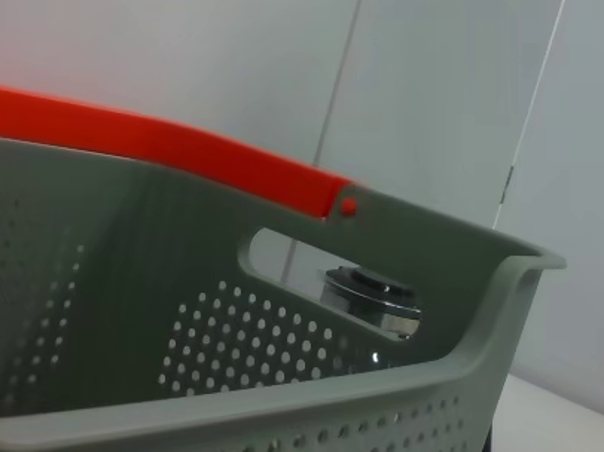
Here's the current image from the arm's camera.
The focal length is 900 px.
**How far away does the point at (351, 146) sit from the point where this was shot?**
69.7 centimeters

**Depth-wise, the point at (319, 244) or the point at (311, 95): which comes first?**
the point at (319, 244)

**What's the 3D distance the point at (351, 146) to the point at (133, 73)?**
23.3 centimeters

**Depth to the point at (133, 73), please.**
50.7 centimeters

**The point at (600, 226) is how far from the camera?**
93.3 centimeters

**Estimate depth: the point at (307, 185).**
45.9 centimeters

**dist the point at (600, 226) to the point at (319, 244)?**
56.6 centimeters

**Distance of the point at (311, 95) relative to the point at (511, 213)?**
42.3 centimeters

